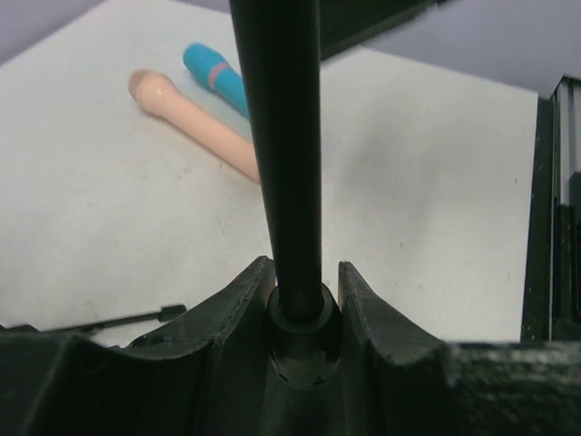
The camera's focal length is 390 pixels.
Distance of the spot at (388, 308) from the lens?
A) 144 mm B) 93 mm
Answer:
B) 93 mm
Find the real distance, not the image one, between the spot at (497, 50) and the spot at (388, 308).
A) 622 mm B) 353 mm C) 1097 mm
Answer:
A) 622 mm
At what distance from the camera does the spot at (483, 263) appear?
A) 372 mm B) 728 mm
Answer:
A) 372 mm
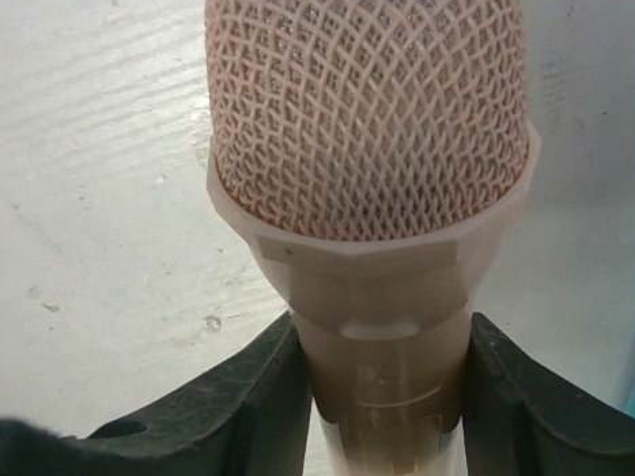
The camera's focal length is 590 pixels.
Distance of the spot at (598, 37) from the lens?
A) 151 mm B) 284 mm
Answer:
A) 151 mm
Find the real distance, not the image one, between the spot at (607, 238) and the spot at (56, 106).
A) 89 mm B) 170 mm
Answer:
B) 170 mm
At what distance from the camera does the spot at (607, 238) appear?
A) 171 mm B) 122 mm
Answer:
A) 171 mm
